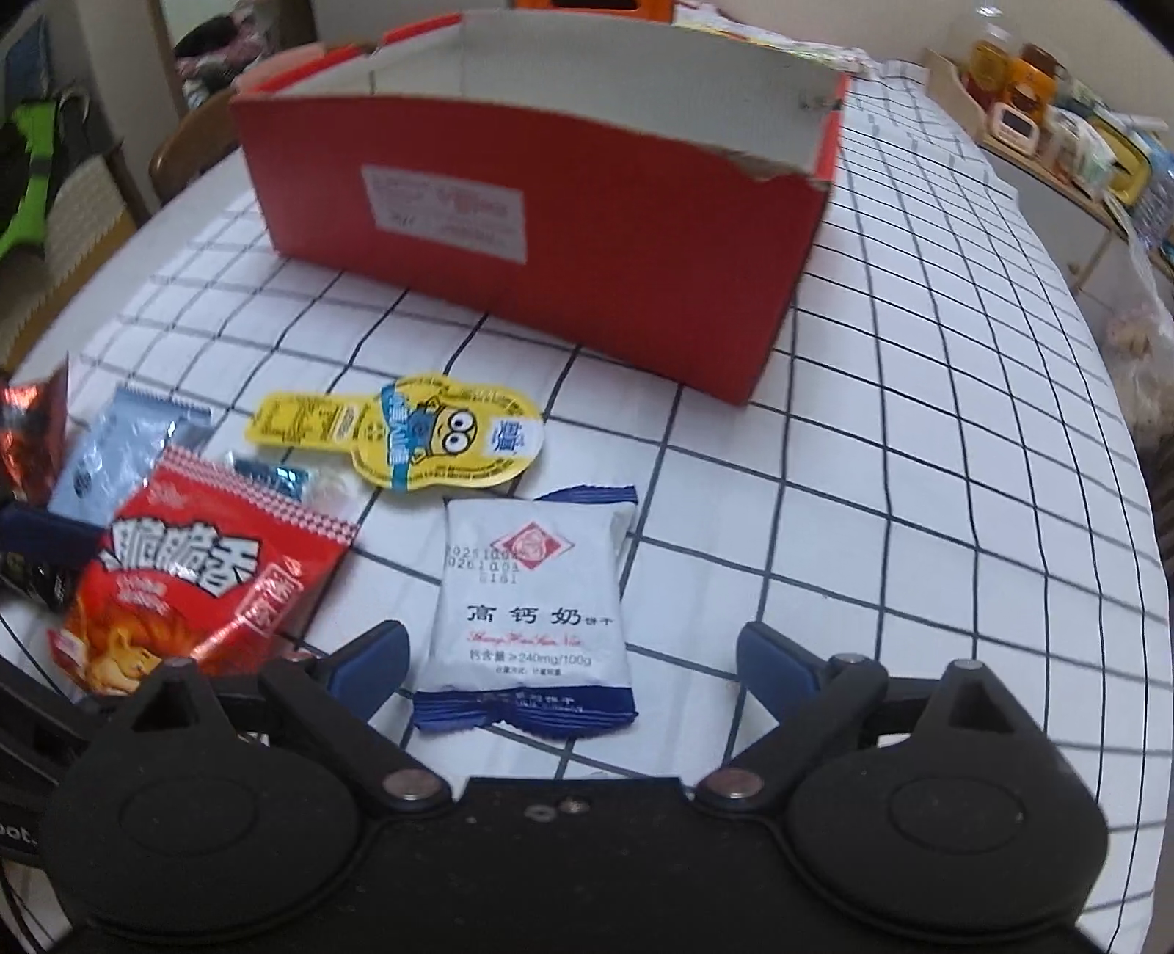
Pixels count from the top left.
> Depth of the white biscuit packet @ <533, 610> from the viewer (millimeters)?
Approximately 155 mm
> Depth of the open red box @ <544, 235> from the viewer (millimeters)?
Approximately 184 mm
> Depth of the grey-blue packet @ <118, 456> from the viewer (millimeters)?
Approximately 170 mm
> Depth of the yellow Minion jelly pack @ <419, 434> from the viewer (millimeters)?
Approximately 194 mm
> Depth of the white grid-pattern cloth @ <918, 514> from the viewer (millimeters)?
Approximately 193 mm
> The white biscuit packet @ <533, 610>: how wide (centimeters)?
Approximately 5 cm
